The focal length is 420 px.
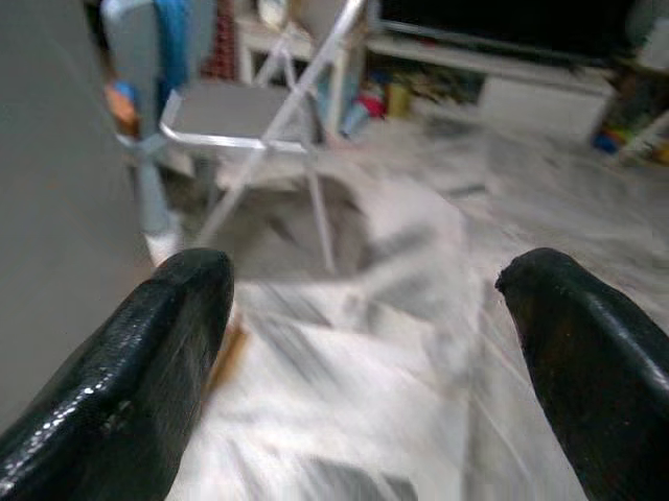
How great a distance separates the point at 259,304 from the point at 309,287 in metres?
0.146

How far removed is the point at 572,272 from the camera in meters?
0.081

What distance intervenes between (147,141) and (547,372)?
120.9 cm

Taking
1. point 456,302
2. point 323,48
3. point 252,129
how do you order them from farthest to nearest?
1. point 456,302
2. point 252,129
3. point 323,48

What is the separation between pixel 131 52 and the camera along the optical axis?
0.956 meters

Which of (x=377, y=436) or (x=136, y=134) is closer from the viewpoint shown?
(x=377, y=436)

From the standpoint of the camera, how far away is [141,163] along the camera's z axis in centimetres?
114.7

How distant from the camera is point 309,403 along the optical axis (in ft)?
2.966

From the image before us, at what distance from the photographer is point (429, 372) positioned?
39.05 inches

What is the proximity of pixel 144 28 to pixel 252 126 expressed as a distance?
31.9 cm

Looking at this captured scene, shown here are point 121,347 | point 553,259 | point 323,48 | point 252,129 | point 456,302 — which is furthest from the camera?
point 456,302

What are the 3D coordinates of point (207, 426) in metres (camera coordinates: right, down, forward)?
(-0.250, 0.358, 0.848)

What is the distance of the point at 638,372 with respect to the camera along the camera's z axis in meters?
0.062

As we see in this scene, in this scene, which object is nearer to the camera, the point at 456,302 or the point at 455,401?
the point at 455,401

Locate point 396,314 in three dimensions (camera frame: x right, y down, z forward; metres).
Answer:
(0.165, 0.179, 1.120)

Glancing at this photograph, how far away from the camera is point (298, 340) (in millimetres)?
1023

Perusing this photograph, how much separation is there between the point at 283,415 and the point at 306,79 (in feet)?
2.226

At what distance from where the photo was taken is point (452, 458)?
0.851 m

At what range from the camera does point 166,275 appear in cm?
8.0

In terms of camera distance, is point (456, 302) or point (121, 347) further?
point (456, 302)

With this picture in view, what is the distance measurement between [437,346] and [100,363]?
106.0 cm

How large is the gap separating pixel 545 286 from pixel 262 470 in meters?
0.844

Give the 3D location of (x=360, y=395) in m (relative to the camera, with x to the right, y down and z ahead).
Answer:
(0.057, 0.324, 0.930)
